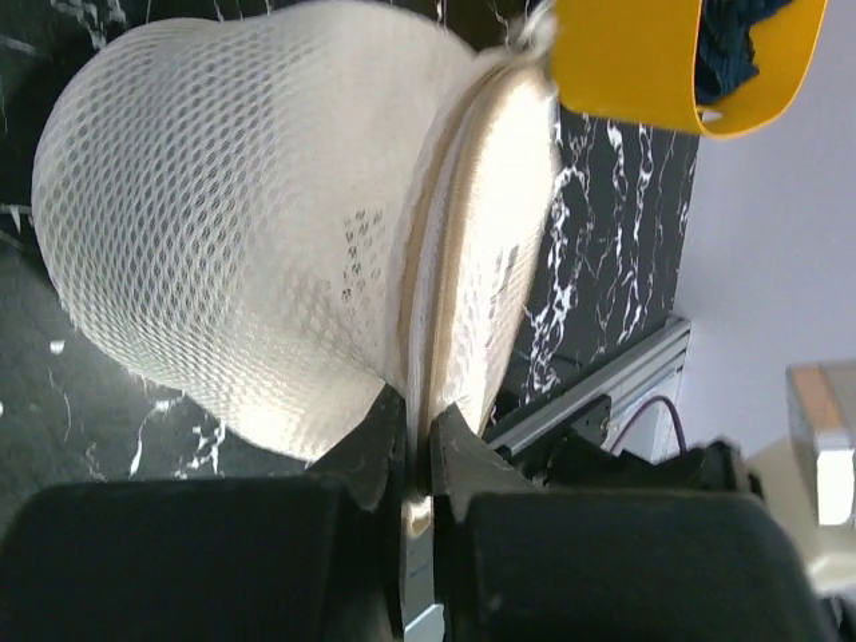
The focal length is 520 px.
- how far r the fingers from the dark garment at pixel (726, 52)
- approximately 434mm
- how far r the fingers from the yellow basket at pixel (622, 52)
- approximately 282mm
